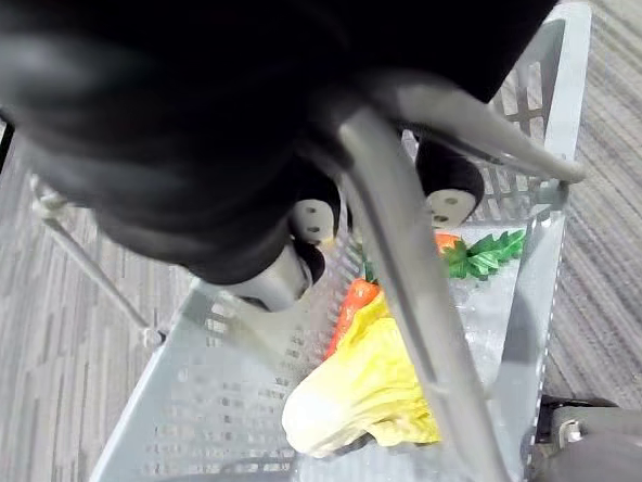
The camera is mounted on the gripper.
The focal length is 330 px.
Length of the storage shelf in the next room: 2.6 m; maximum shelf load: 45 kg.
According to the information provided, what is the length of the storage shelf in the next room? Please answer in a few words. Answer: 2.6 m
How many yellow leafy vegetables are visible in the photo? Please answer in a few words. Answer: One yellow leafy vegetable.
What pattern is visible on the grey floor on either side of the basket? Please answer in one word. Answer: Striped
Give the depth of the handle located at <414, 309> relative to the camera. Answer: That's 6.7 cm.
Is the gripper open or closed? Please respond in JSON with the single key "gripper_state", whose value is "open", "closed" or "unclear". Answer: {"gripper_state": "open"}
